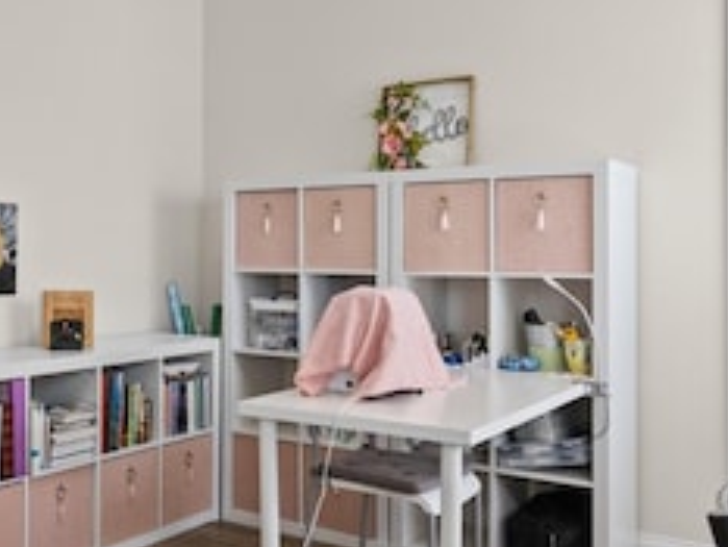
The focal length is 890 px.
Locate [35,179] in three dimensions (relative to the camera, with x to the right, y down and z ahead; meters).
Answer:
(-1.32, -0.38, 3.39)

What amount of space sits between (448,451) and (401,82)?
196 centimetres

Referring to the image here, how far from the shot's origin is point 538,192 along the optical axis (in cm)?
324

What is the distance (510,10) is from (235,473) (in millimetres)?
2206

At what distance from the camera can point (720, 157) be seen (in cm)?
330

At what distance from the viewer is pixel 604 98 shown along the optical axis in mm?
3478

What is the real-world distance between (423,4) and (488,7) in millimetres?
283

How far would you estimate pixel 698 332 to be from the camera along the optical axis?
336cm

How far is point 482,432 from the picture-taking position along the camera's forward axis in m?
2.24

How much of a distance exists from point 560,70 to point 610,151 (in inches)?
14.4

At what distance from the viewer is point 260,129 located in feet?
13.7

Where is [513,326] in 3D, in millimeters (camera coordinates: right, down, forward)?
(535, 198, 3512)

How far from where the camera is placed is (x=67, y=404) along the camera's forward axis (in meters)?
3.30

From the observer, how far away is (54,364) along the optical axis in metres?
2.97

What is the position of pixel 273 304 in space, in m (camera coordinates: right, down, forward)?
(-0.40, 0.13, 3.76)

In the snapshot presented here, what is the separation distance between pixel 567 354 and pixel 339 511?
3.60 feet

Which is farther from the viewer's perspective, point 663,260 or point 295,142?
point 295,142

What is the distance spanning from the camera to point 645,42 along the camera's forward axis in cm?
341

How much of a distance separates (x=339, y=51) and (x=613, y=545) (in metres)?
2.26

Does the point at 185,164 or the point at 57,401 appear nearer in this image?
the point at 57,401
